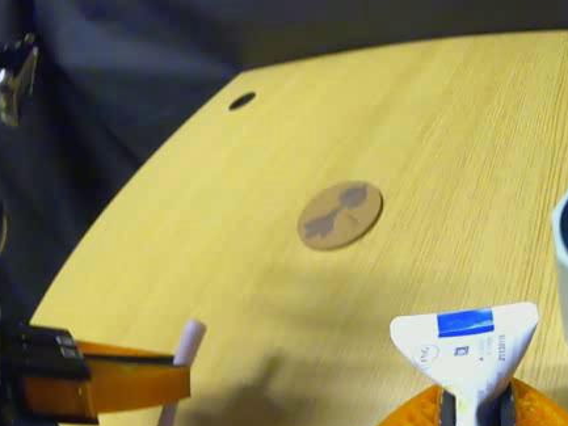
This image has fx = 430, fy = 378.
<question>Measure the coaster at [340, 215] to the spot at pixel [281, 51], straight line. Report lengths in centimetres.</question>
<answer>49.2 centimetres</answer>
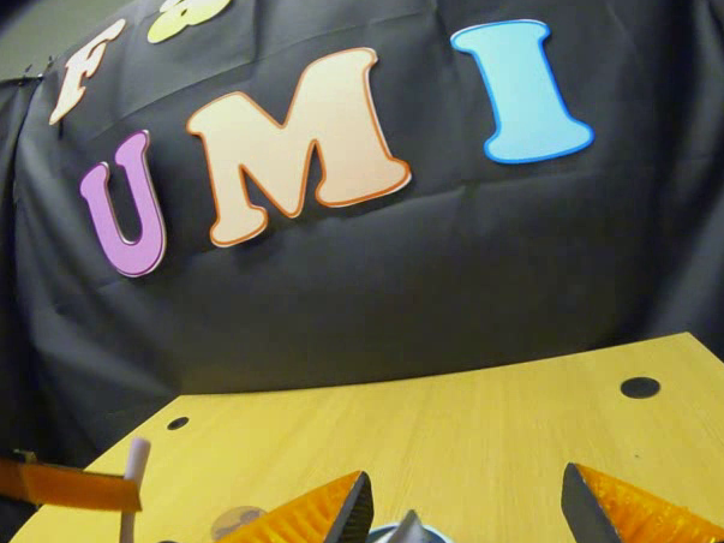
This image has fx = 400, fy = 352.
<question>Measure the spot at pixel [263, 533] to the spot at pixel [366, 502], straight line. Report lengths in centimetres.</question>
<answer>4.9 centimetres</answer>
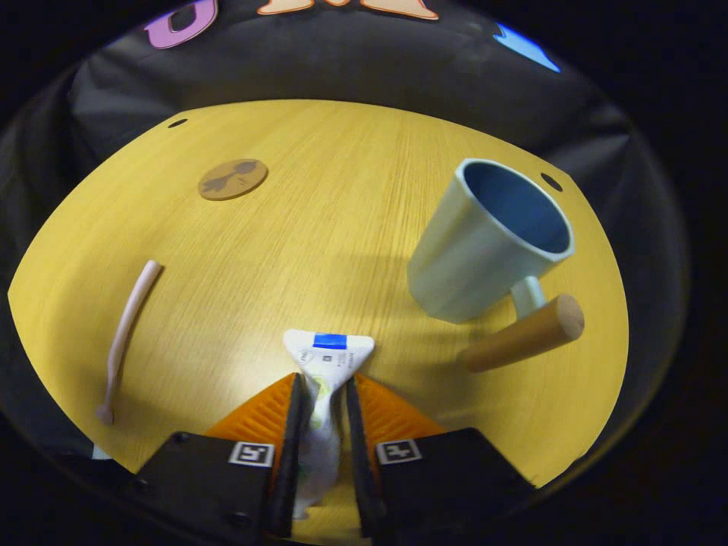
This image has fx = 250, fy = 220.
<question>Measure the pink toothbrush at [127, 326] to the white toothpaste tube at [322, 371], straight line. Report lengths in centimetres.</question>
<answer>17.6 centimetres</answer>
